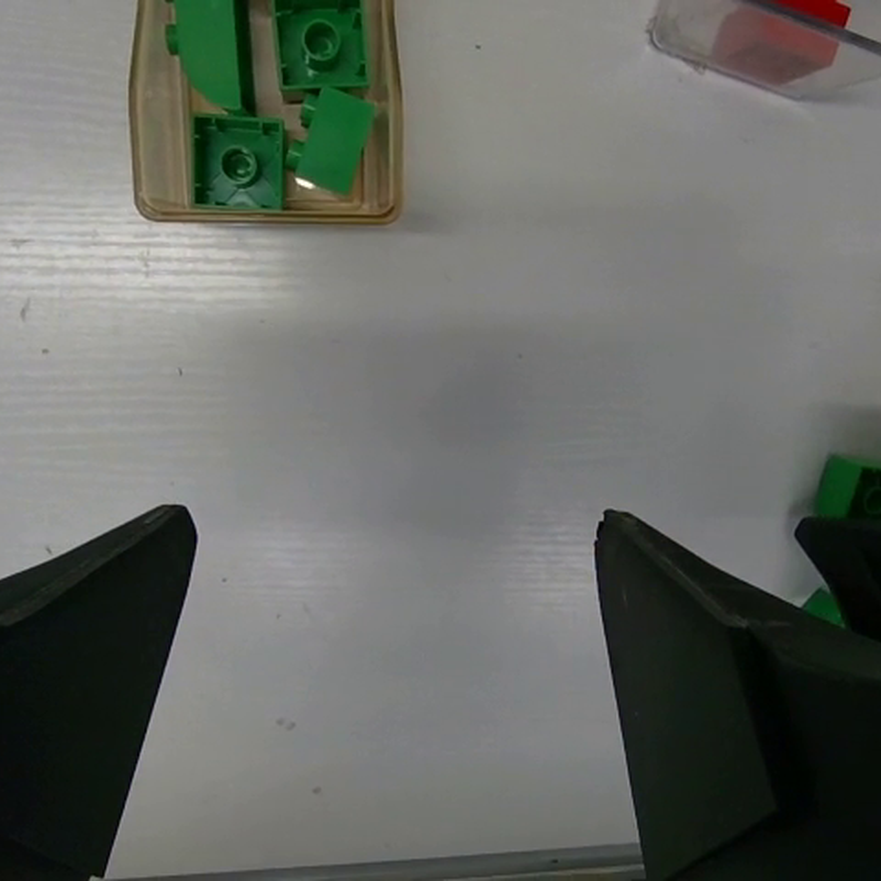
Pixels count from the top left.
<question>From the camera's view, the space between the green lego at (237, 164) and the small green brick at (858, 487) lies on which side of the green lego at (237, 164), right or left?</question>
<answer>right</answer>
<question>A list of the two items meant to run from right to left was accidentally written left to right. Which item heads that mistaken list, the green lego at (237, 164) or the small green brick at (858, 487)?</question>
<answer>the green lego</answer>
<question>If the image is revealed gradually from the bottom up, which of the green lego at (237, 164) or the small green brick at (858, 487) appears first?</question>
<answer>the small green brick</answer>
